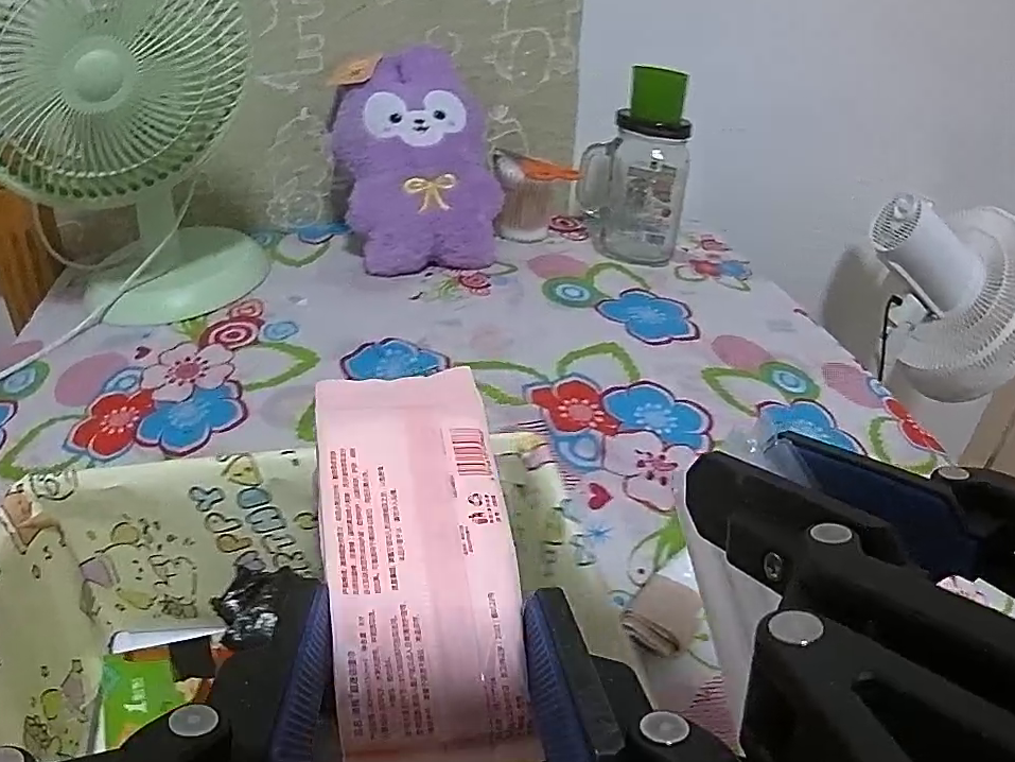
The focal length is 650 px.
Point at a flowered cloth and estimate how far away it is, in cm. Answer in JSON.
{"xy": [641, 367], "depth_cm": 45.4}
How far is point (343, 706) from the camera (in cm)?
11.5
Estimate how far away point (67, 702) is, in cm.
20.5
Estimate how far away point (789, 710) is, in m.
0.06
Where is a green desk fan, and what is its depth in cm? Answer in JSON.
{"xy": [105, 47], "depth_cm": 33.2}
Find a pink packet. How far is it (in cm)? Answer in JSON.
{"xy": [417, 550], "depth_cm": 13.2}
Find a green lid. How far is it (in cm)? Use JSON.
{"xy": [659, 89], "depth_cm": 50.4}
